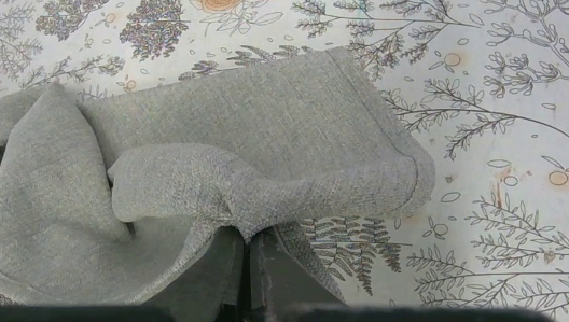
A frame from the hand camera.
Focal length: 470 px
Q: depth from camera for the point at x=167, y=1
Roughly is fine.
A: 0.36 metres.
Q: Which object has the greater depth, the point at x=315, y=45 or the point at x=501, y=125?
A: The point at x=315, y=45.
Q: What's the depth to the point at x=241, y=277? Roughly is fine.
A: 0.10 metres.
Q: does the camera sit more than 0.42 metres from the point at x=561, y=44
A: No.
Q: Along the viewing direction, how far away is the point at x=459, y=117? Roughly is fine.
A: 0.28 metres.
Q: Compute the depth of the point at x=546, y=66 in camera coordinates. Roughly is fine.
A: 0.27 metres.
